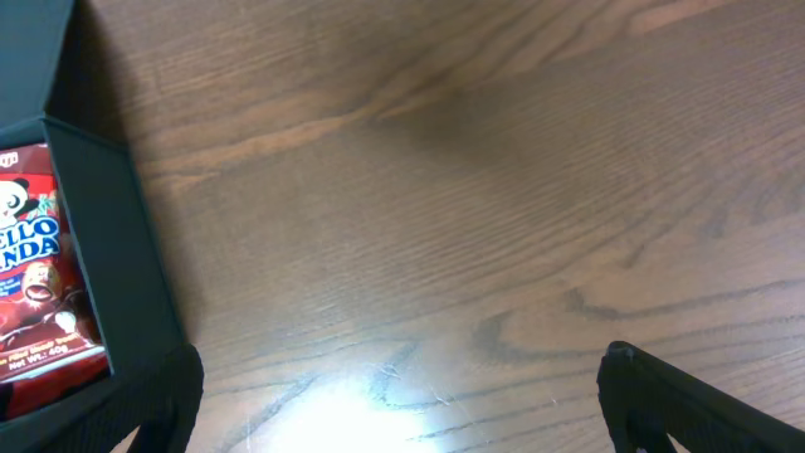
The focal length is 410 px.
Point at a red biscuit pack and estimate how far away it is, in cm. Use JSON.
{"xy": [48, 332], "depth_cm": 24.2}
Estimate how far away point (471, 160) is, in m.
0.332
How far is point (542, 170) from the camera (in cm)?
32.9
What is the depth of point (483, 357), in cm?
31.6
